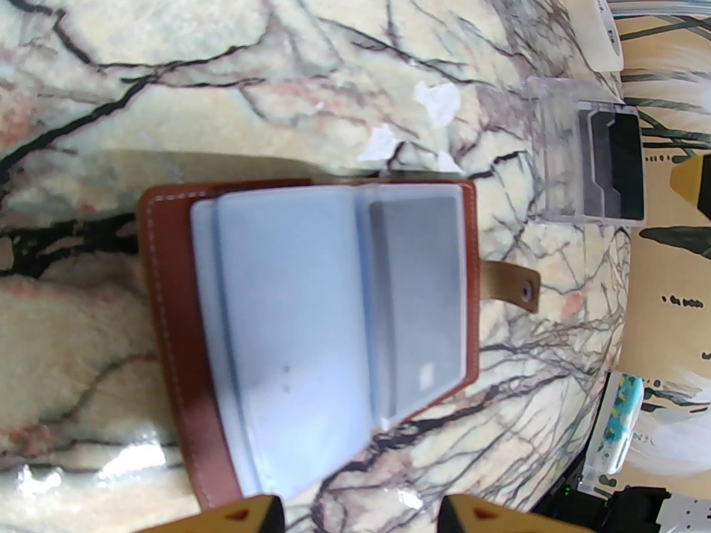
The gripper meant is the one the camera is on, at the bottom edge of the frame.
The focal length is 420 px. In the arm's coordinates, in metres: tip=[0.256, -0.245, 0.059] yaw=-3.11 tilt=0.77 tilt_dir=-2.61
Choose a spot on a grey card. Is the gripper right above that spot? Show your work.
Grey card: pixel (418, 293)
Where the gripper would land: (264, 448)
Error right in the picture: about 0.074 m
Error up in the picture: about 0.042 m
Picture right, in the arm's axes = (cos(yaw), sin(yaw)) = (cos(-3.11), sin(-3.11)) = (-1.000, -0.032)
Picture up, in the arm's axes = (-sin(yaw), cos(yaw)) = (0.032, -1.000)
Move = error right * picture right + error up * picture up = 0.074 * (-1.000, -0.032) + 0.042 * (0.032, -1.000) = (-0.073, -0.044) m
Target = tip + move = (0.256, -0.245) + (-0.073, -0.044) = (0.183, -0.289) m
Distance to move = sqrt((-0.073)^2 + (-0.044)^2) = 0.085 m
Lined up (within 0.02 m)? 0.085 >= 0.02, so no
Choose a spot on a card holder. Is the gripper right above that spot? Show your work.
Card holder: pixel (166, 293)
Where the gripper would land: (264, 448)
Error right in the picture: about -0.026 m
Error up in the picture: about 0.048 m
Picture right, in the arm's axes = (cos(yaw), sin(yaw)) = (cos(-3.11), sin(-3.11)) = (-1.000, -0.032)
Picture up, in the arm's axes = (-sin(yaw), cos(yaw)) = (0.032, -1.000)
Move = error right * picture right + error up * picture up = -0.026 * (-1.000, -0.032) + 0.048 * (0.032, -1.000) = (0.028, -0.047) m
Target = tip + move = (0.256, -0.245) + (0.028, -0.047) = (0.284, -0.292) m
Distance to move = sqrt(0.028^2 + (-0.047)^2) = 0.055 m
Lined up (within 0.02 m)? 0.055 >= 0.02, so no
